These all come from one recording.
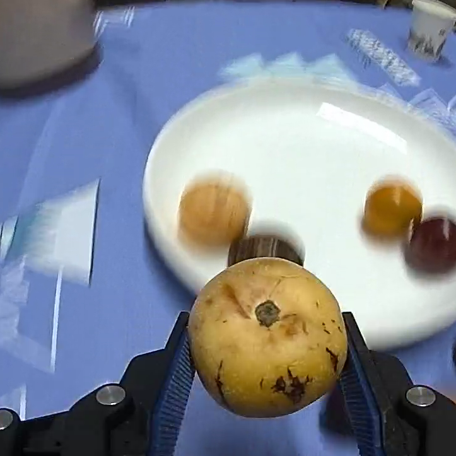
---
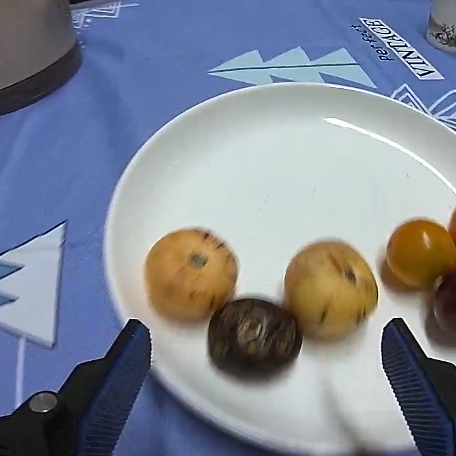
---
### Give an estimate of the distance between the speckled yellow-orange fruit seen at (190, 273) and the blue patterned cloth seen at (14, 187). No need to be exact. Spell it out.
One hundred ninety-four millimetres

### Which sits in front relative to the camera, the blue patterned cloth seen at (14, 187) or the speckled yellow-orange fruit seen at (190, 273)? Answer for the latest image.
The speckled yellow-orange fruit

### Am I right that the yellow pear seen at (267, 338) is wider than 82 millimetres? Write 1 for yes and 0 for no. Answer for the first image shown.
0

